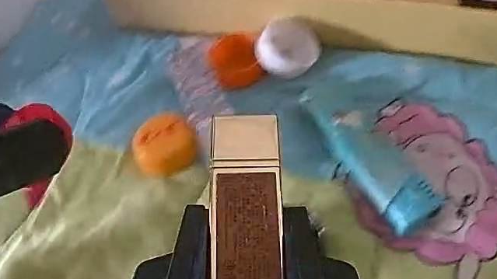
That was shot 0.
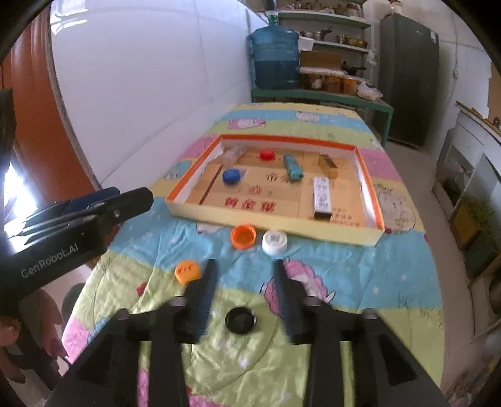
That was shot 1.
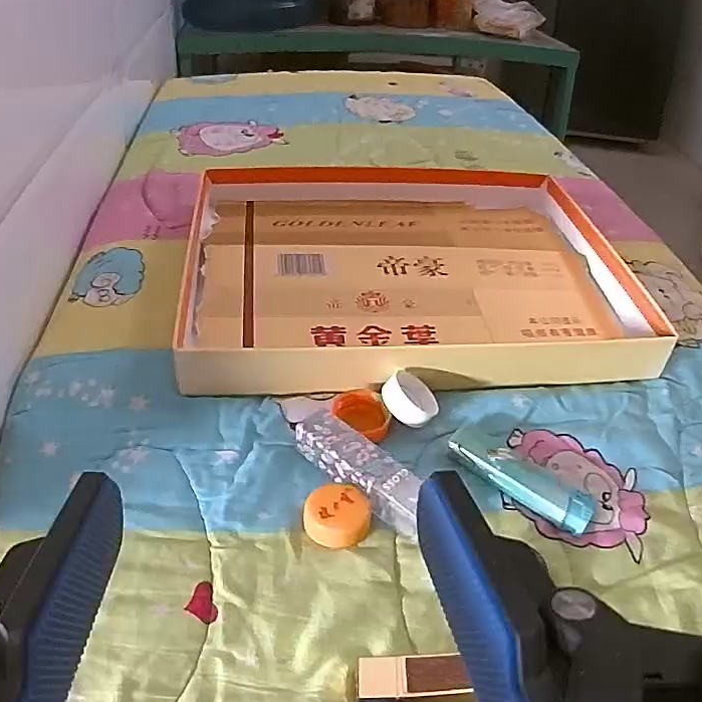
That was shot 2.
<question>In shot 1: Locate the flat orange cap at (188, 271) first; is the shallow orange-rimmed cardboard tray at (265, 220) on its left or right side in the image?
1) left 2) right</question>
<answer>2)</answer>
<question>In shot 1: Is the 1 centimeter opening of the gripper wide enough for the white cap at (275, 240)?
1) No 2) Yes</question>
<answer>1)</answer>
